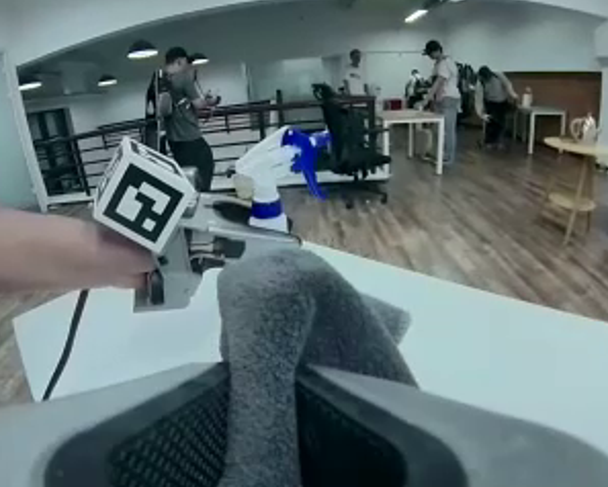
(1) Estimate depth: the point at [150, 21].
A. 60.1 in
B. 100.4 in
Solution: B.
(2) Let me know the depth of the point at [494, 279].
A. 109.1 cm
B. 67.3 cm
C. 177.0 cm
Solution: C.
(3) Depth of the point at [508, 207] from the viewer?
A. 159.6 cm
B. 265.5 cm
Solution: B.
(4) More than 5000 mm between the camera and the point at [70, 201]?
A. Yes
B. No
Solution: B.
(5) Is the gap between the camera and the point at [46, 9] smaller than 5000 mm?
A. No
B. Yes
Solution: B.
